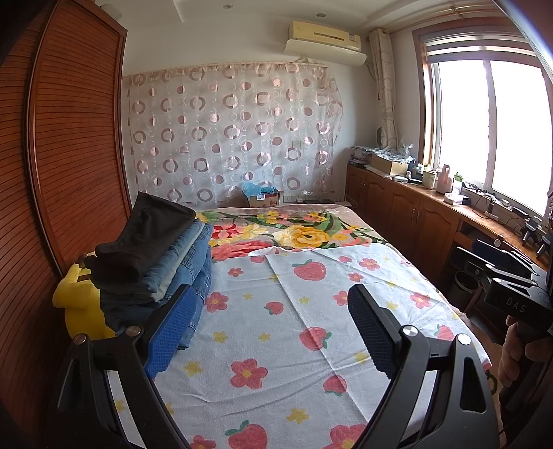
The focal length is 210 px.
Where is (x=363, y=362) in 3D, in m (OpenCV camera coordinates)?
(0.138, 0.194, 0.259)

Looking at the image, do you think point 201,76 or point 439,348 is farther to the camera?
point 201,76

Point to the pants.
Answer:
(152, 259)

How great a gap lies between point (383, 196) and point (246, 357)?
183.3 centimetres

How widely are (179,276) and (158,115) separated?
2.01m

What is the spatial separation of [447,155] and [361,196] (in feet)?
3.33

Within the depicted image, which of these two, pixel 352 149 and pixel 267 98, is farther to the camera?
pixel 352 149

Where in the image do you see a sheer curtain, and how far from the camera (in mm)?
(232, 138), 1876 mm

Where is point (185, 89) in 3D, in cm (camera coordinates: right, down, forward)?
(-81.5, -136.9, 157.0)

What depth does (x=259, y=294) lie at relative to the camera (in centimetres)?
40.8

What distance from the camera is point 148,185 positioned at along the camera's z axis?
1895 millimetres

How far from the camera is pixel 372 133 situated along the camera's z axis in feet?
6.74

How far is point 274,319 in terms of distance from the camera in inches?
13.74

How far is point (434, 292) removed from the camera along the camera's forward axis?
371mm

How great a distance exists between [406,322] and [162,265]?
0.42m

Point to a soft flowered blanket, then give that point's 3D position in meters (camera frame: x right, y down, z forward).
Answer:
(311, 235), at (0.227, 0.008, 1.196)

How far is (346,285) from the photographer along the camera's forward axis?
0.42 meters

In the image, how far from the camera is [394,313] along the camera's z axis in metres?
0.34

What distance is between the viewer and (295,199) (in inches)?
86.22

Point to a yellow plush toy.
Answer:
(78,304)

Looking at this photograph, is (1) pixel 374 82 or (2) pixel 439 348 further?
(1) pixel 374 82

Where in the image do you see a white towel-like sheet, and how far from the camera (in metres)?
[277, 332], 0.325 metres
